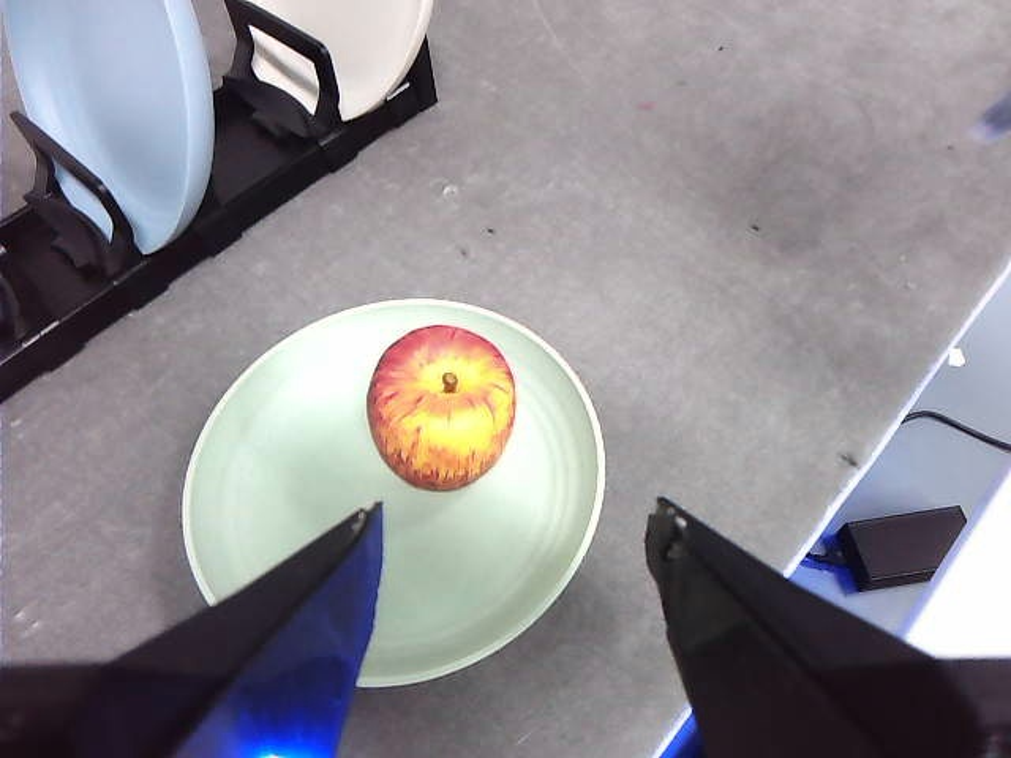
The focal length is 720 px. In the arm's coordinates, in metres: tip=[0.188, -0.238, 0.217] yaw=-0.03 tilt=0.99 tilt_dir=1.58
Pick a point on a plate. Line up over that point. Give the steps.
Plate: at (479, 556)
Going straight down, the gripper lands at: (544, 736)
Offset right in the image ≈ -0.029 m
Offset up in the image ≈ 0.075 m
Image right, in the arm's axes = (cos(yaw), sin(yaw)) = (cos(-0.03), sin(-0.03)) = (1.000, -0.030)
Image up, in the arm's axes = (-sin(yaw), cos(yaw)) = (0.030, 1.000)
Move = offset right × image right + offset up × image up = -0.029 × (1.000, -0.030) + 0.075 × (0.030, 1.000) = (-0.027, 0.076) m
New position = tip + move = (0.188, -0.238) + (-0.027, 0.076) = (0.161, -0.162) m
Length of the move = √((-0.027)² + 0.076²) = 0.081 m
Lined up already (within 0.02 m)? 0.081 ≥ 0.02, so no
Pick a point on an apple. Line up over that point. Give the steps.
Apple: at (444, 387)
Going straight down, the gripper lands at: (544, 736)
Offset right in the image ≈ -0.040 m
Offset up in the image ≈ 0.129 m
Image right, in the arm's axes = (cos(yaw), sin(yaw)) = (cos(-0.03), sin(-0.03)) = (1.000, -0.030)
Image up, in the arm's axes = (-sin(yaw), cos(yaw)) = (0.030, 1.000)
Move = offset right × image right + offset up × image up = -0.040 × (1.000, -0.030) + 0.129 × (0.030, 1.000) = (-0.036, 0.130) m
New position = tip + move = (0.188, -0.238) + (-0.036, 0.130) = (0.152, -0.108) m
Length of the move = √((-0.036)² + 0.130²) = 0.135 m
Lined up already (within 0.02 m)? 0.135 ≥ 0.02, so no
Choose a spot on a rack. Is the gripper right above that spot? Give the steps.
Rack: at (71, 280)
Going straight down, the gripper lands at: (544, 736)
Offset right in the image ≈ -0.281 m
Offset up in the image ≈ 0.249 m
Image right, in the arm's axes = (cos(yaw), sin(yaw)) = (cos(-0.03), sin(-0.03)) = (1.000, -0.030)
Image up, in the arm's axes = (-sin(yaw), cos(yaw)) = (0.030, 1.000)
Move = offset right × image right + offset up × image up = -0.281 × (1.000, -0.030) + 0.249 × (0.030, 1.000) = (-0.274, 0.257) m
New position = tip + move = (0.188, -0.238) + (-0.274, 0.257) = (-0.086, 0.019) m
Length of the move = √((-0.274)² + 0.257²) = 0.376 m
Lined up (within 0.02 m)? 0.376 ≥ 0.02, so no
